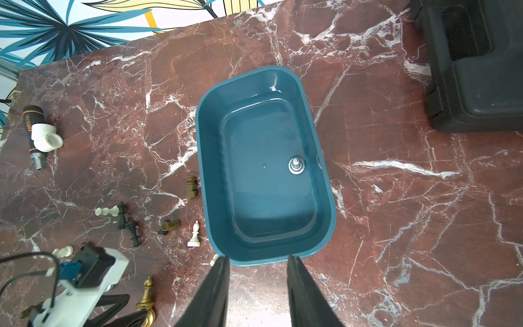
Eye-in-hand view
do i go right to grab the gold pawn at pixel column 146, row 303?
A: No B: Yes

A

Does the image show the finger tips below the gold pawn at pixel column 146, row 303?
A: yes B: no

B

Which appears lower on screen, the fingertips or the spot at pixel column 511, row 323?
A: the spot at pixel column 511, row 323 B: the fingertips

A

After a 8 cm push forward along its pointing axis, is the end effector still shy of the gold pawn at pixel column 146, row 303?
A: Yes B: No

A

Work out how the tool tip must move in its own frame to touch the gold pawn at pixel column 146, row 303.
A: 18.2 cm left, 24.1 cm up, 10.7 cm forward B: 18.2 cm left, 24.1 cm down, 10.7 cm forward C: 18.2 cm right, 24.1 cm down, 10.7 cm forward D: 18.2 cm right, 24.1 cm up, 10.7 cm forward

B

